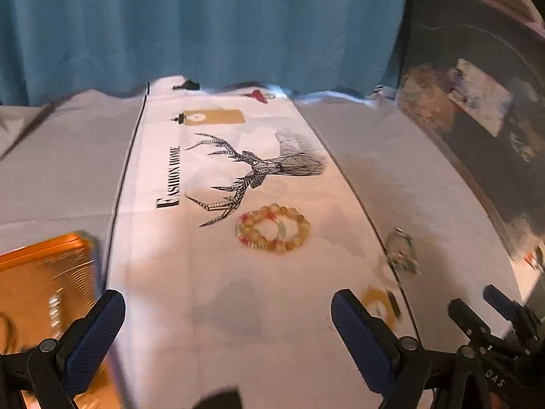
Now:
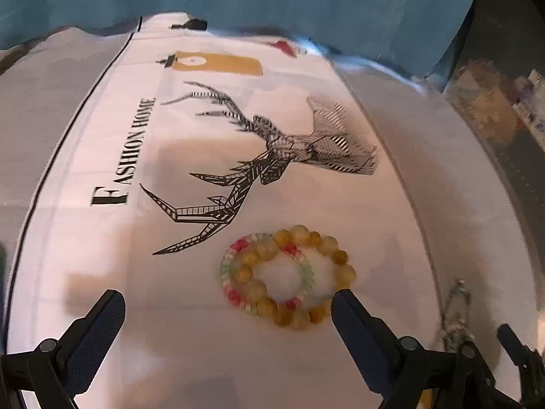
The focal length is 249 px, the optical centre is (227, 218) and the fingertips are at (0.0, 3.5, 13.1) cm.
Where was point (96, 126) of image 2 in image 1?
[145, 165]
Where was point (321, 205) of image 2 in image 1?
[287, 195]
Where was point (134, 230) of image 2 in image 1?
[186, 217]
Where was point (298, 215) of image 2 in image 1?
[274, 200]
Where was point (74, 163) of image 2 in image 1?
[138, 187]
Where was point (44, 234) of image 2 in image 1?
[128, 227]
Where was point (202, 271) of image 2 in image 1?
[226, 231]
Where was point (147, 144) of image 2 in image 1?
[183, 174]
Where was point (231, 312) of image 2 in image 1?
[244, 248]
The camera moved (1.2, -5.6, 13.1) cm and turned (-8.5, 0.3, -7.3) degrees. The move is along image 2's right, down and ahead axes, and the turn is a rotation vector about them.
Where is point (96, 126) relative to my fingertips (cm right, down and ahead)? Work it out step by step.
In image 1: (145, 165)
Lens distortion: too large to triangulate
Depth by eye ≈ 19.0 cm
Right of the camera ≈ -11.8 cm
Down from the camera ≈ -8.3 cm
Offset = (right, down, depth) - fingertips = (-11.8, -8.3, 19.0) - (0.0, 3.5, 13.1) = (-11.8, -11.8, 5.9) cm
Between the fingers? no
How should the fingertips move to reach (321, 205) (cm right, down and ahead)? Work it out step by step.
In image 1: (287, 195)
Lens distortion: small
Corrected for the turn = (287, 195) rotated by (8.5, -0.3, 7.3) degrees = (292, 165)
Parallax in y = 165 - 205 = -40 px
Pixels from centre = 165 - 218 = -53 px
Depth = (focal length × move down - pixels from centre × move ahead) / parallax = (249 × (-5.6) - (-53) × 13.1) / (-40) = (-1394.4 - (-694.3)) / (-40) = -700.1 / (-40) = 17.5 cm
Right of the camera ≈ 6.8 cm
Down from the camera ≈ -1.0 cm
Offset = (right, down, depth) - fingertips = (6.8, -1.0, 17.5) - (0.0, 3.5, 13.1) = (6.8, -4.5, 4.4) cm
Between the fingers? no
